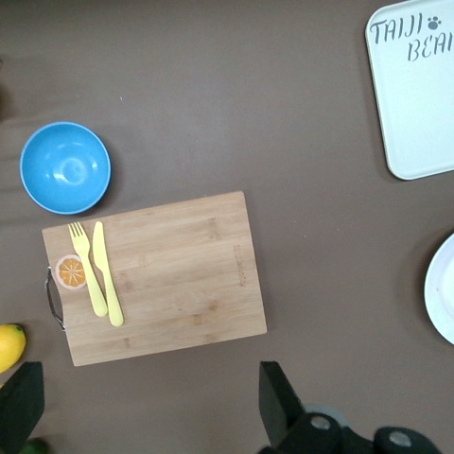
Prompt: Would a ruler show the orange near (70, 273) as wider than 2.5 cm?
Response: Yes.

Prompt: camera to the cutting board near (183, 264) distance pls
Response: 59.1 cm.

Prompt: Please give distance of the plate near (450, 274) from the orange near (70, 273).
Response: 61.7 cm.

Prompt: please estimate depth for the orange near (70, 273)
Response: 59.4 cm.

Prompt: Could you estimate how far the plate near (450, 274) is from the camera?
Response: 59.0 cm.

